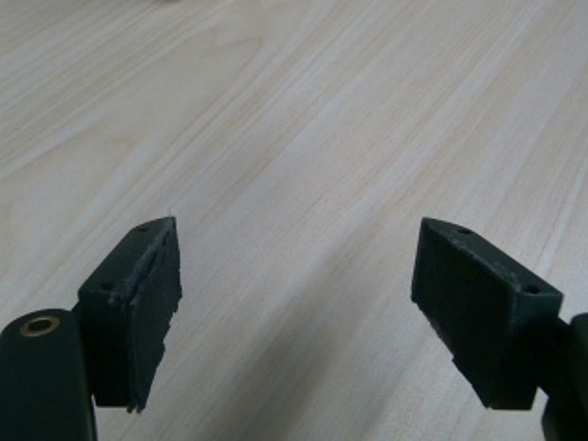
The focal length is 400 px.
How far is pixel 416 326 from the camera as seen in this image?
139 millimetres

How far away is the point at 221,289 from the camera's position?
0.449ft

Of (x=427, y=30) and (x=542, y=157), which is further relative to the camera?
(x=427, y=30)

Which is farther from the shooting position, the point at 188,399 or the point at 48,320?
the point at 188,399

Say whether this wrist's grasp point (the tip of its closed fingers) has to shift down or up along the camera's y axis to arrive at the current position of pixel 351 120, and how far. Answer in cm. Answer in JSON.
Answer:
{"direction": "up", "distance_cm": 5.0}

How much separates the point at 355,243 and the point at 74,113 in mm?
128

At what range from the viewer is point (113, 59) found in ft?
0.576

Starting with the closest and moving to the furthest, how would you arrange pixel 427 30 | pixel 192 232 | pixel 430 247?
pixel 430 247, pixel 192 232, pixel 427 30

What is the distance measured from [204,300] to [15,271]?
6.8cm

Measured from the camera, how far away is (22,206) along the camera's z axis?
0.141 metres

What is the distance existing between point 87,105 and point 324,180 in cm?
10.6

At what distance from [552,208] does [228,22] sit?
0.542 ft

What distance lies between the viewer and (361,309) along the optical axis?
14.0 centimetres

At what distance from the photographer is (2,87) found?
0.535ft

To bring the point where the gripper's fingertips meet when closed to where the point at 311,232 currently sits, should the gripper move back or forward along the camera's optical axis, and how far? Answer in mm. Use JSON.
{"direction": "forward", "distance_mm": 37}

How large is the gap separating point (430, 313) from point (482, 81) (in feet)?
0.460

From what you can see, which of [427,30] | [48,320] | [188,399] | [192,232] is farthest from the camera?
[427,30]

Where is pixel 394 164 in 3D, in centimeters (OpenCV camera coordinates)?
(4.1, -2.3, 16.7)

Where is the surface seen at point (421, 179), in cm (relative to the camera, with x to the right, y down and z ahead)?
(5.1, -1.7, 16.5)

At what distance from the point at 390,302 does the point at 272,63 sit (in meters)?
0.118

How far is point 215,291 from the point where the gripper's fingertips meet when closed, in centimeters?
4.1

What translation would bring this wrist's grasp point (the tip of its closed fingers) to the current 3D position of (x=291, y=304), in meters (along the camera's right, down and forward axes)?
(-0.002, 0.022, 0.025)

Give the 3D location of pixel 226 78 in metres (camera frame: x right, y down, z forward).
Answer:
(-0.031, -0.064, 0.178)

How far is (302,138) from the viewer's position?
16.8 centimetres

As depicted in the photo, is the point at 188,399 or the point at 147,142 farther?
the point at 147,142

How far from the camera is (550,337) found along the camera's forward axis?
73 millimetres

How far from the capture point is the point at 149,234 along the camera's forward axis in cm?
8.6
